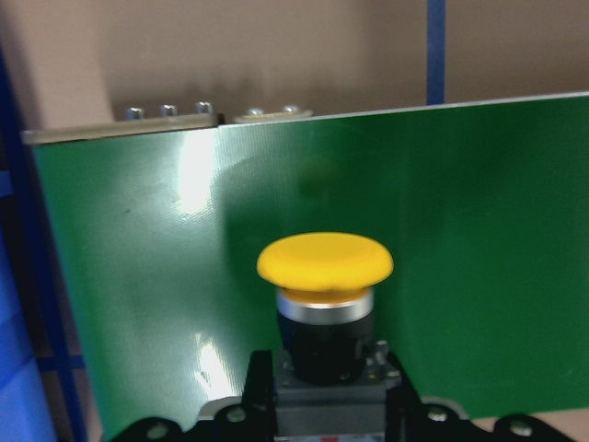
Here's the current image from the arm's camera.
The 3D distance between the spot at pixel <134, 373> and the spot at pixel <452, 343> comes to 14.9 cm.
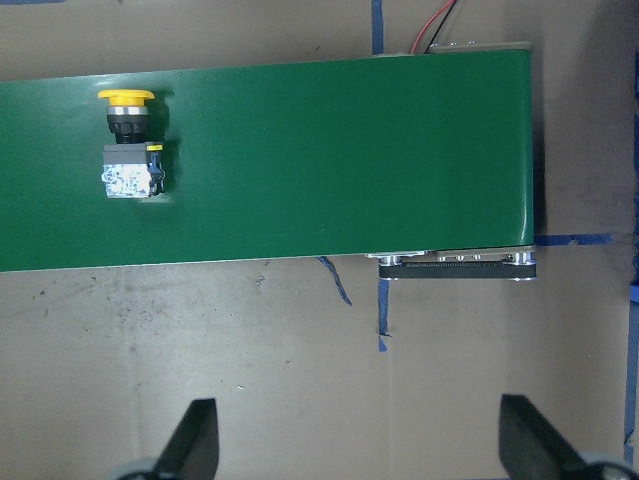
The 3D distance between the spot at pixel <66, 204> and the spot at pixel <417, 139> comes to 28.2 cm.
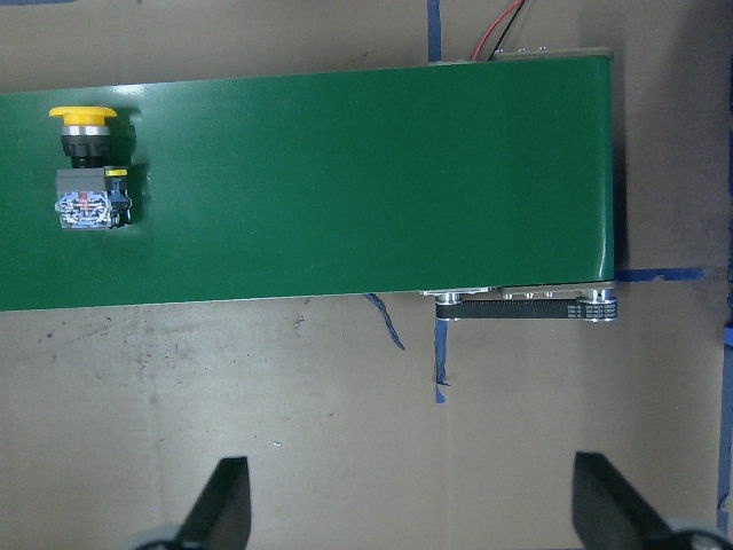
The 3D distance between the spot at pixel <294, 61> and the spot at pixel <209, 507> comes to 37.9 cm.
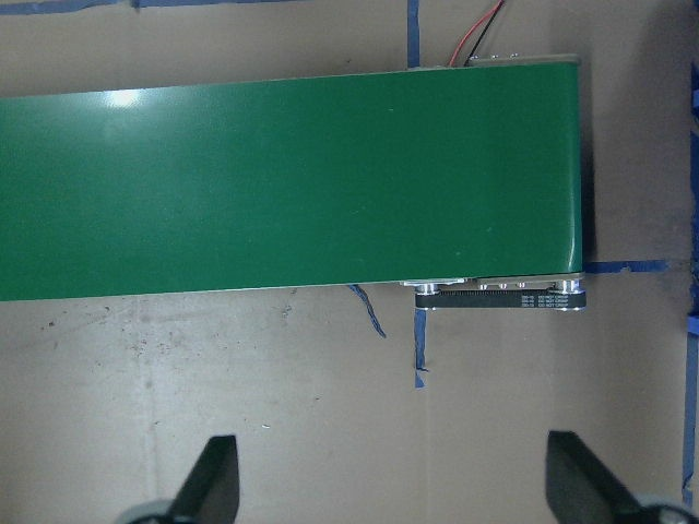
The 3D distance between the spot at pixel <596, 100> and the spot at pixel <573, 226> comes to 13.5 cm.
